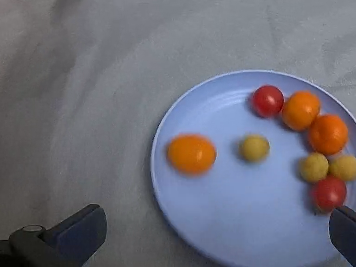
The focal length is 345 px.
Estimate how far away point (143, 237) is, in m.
0.268
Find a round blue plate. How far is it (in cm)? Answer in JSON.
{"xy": [253, 232], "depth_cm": 27.2}
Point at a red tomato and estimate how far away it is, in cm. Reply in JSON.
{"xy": [267, 101], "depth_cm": 32.6}
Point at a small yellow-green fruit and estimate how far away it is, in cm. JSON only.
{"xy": [255, 148], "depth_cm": 29.8}
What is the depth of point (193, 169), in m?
0.286
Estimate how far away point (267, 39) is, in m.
0.407
